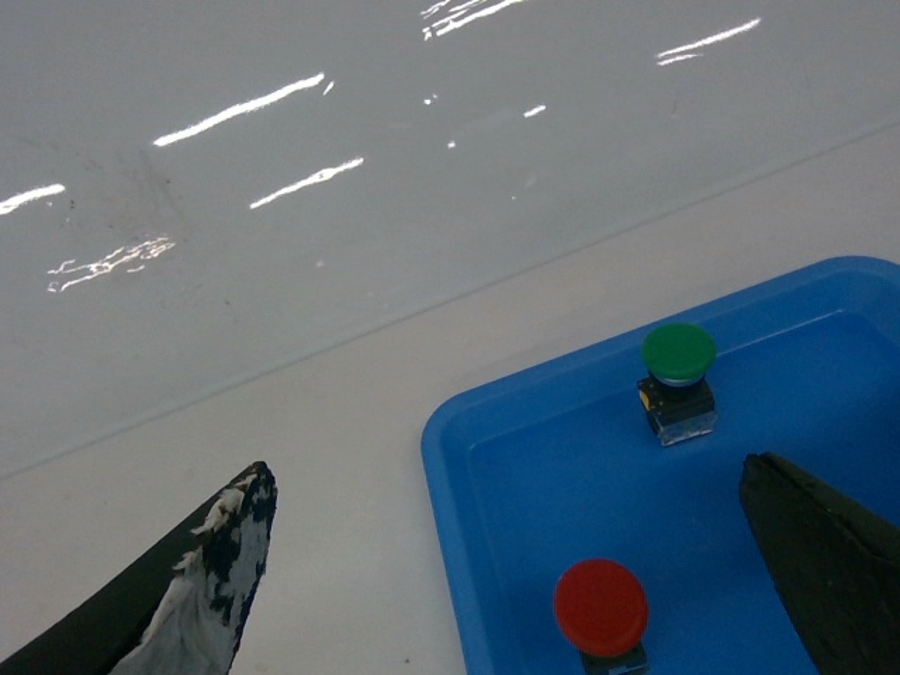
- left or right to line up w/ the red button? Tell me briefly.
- Right, judging by the image.
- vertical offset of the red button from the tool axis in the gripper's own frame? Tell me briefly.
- Should be 13.4 centimeters down.
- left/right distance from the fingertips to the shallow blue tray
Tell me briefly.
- It's 5.1 centimeters right.
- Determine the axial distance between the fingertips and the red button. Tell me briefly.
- Around 6.7 centimeters forward.
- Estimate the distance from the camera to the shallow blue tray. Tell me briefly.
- Somewhere near 35.3 centimeters.
